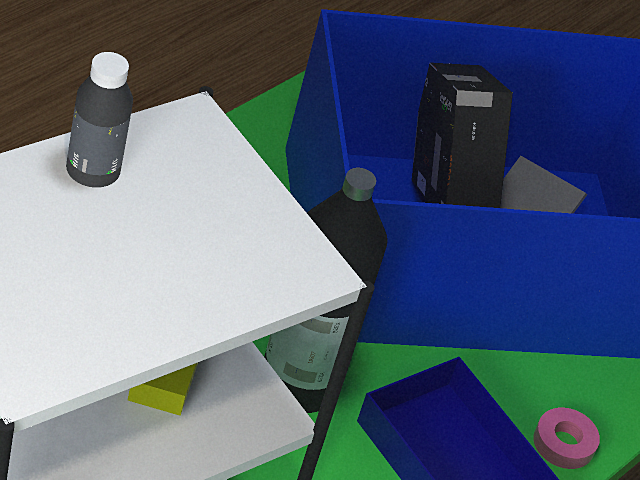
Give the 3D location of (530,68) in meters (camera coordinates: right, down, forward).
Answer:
(0.246, -0.201, 2.289)

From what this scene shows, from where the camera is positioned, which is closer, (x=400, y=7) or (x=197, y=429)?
(x=197, y=429)

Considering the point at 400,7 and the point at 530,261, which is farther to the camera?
the point at 400,7

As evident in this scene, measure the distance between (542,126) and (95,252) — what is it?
886 mm

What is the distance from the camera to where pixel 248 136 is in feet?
7.73

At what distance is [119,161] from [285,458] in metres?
0.49

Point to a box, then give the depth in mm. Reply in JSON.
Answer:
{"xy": [461, 136], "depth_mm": 2122}

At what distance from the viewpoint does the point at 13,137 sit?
3.13 metres

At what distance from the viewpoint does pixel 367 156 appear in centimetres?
237.0

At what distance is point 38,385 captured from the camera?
150.8 centimetres

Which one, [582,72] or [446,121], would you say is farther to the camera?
[582,72]

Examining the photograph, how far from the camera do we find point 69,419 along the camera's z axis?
1.74m

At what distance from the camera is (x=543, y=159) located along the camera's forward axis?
2.40 m

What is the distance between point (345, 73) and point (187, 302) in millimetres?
726

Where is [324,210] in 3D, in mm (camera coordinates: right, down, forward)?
(4, -29, 1916)

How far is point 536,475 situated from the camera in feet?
6.74

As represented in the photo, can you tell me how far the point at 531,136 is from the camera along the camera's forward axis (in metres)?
2.37

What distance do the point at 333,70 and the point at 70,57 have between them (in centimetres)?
124.0
